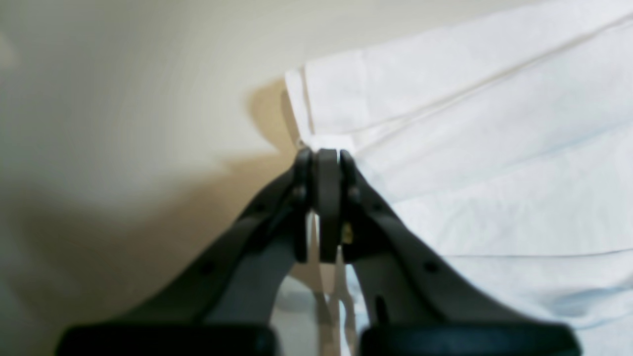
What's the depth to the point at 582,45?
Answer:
13.4 centimeters
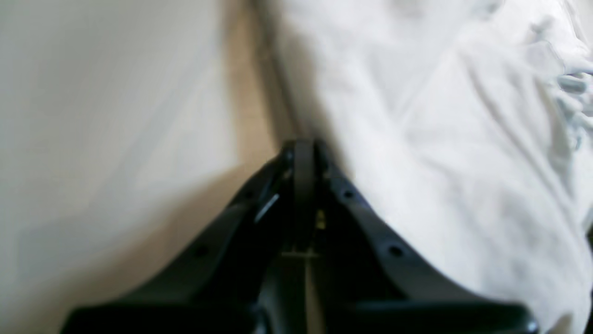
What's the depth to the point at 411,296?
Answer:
5.2 centimeters
